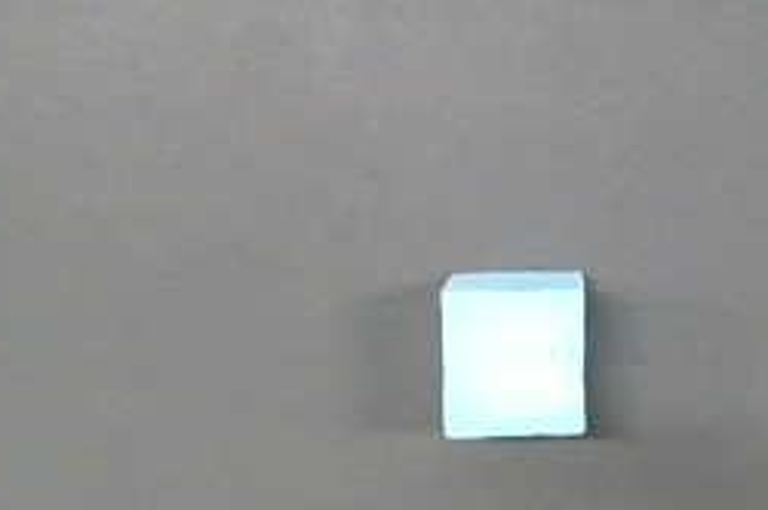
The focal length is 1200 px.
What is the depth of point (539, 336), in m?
0.489
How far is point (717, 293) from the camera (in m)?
0.533
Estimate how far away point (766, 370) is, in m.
0.538
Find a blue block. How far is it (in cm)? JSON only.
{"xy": [517, 327], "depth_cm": 48.9}
